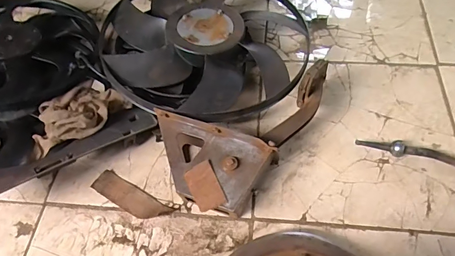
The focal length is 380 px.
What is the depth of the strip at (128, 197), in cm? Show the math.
Endpoints: (100, 174), (167, 214)
Physical size: about 15.3 cm
Size in pixels = sqrt((167 - 100)^2 + (214 - 174)^2) = 78 px
Depth = focal length * physical size / size in pixels = 380 * 15.3 / 78 = 74.5 cm
